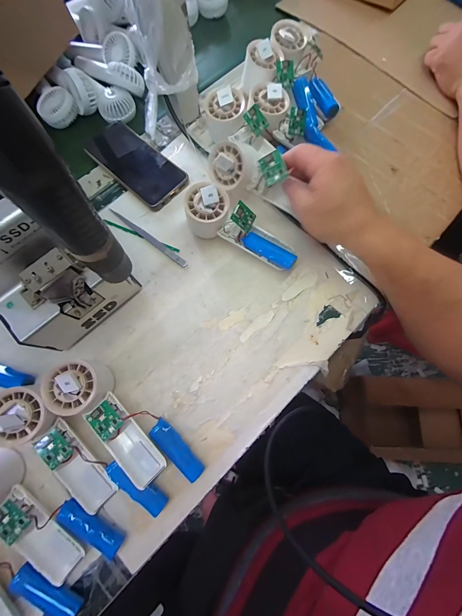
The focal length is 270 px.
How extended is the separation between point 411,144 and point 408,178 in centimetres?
6.6

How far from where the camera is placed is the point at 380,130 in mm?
431

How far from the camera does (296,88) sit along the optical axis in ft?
1.327

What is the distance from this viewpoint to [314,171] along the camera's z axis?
0.283 metres

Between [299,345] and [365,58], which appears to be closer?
[299,345]

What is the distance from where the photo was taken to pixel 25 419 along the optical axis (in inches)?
10.73

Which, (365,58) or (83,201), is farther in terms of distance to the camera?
(365,58)

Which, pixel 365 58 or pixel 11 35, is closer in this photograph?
pixel 11 35

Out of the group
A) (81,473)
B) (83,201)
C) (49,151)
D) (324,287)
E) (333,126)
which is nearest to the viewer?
(49,151)

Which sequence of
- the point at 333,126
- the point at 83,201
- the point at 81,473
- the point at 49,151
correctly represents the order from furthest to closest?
the point at 333,126 → the point at 81,473 → the point at 83,201 → the point at 49,151

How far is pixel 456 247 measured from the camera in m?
0.544

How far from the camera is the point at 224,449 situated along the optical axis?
311 mm

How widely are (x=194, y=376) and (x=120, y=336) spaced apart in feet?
0.359

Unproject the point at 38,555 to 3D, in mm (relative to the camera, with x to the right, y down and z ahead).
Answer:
(-196, 252, 271)

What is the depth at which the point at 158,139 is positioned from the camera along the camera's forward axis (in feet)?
1.398

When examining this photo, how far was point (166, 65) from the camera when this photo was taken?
36.0 centimetres

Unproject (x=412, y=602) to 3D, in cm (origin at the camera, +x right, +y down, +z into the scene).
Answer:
(12.6, 20.5, 18.5)

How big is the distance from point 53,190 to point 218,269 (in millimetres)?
233

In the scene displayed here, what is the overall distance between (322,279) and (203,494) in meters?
0.302

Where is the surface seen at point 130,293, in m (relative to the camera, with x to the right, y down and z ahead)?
(-0.130, -0.019, 0.342)

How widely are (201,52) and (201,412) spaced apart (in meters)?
0.670

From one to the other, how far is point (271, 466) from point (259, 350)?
17.4 centimetres

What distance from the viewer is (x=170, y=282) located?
1.201 feet
